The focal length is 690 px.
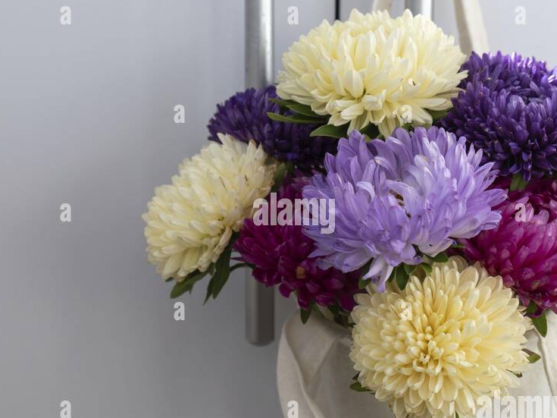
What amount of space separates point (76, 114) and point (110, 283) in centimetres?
14

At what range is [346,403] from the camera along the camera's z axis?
19.9 inches

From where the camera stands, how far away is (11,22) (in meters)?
0.58

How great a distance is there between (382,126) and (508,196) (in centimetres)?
8

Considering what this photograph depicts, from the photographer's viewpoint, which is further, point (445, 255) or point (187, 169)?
point (187, 169)

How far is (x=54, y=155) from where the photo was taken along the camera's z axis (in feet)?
1.93

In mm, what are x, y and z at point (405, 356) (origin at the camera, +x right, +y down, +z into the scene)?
(67, 78, 358)

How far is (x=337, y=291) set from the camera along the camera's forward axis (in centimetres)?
41

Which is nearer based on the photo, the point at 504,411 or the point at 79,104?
the point at 504,411

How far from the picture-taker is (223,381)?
59 centimetres

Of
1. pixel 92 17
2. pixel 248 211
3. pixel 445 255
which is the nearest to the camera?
pixel 445 255

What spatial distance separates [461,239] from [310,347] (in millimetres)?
139

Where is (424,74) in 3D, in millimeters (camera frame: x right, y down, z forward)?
(85, -78, 404)

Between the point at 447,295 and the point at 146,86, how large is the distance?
1.08 feet

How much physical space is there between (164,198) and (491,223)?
0.69 feet

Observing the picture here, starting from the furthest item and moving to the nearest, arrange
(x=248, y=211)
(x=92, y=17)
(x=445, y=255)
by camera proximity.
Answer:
(x=92, y=17), (x=248, y=211), (x=445, y=255)

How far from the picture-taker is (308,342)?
18.4 inches

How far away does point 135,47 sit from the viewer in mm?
576

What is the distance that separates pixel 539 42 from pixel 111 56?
1.14 ft

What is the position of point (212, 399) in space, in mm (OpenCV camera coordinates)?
(-57, 166, 593)

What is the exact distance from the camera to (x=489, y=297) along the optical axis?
14.4 inches

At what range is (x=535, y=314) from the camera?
1.29 ft

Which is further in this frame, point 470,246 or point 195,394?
point 195,394
